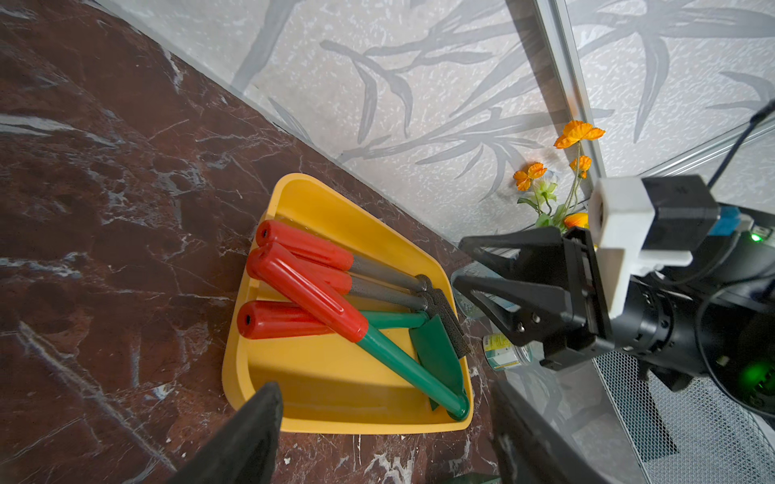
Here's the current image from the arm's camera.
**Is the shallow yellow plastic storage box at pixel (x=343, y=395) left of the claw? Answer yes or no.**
yes

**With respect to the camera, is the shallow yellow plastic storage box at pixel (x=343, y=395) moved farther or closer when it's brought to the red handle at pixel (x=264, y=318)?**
closer

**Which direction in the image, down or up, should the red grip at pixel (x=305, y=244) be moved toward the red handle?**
down

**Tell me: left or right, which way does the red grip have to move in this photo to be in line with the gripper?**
right

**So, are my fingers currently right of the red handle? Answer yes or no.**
yes

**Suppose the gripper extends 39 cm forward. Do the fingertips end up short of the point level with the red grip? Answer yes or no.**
no

